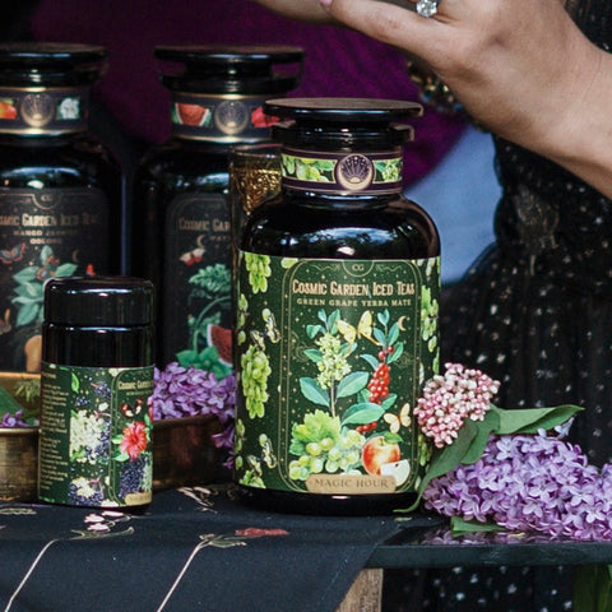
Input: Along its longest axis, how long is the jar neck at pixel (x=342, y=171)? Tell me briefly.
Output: Around 0.2 feet long.
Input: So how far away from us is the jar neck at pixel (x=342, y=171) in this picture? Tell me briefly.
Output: I'd estimate 4.0 feet.
